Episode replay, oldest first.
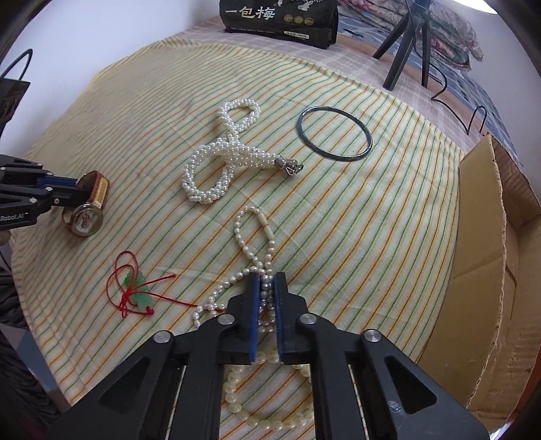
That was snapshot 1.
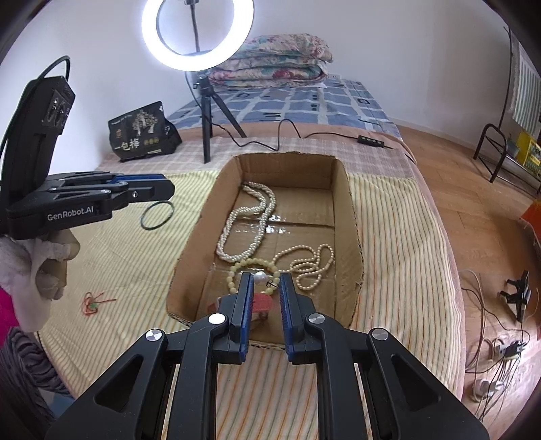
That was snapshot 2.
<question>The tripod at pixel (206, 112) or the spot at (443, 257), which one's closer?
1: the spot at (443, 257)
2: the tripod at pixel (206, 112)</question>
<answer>1</answer>
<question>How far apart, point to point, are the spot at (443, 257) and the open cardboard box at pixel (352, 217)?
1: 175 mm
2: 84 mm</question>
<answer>1</answer>
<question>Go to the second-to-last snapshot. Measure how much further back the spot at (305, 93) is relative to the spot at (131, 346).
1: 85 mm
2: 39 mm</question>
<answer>1</answer>
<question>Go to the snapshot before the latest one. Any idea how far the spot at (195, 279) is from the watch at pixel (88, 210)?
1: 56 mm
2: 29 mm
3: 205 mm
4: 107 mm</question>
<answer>4</answer>
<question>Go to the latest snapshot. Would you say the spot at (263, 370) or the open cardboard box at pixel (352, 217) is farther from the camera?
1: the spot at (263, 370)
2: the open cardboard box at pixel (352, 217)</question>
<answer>2</answer>
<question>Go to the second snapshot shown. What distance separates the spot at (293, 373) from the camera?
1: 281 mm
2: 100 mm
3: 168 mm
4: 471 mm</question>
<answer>3</answer>
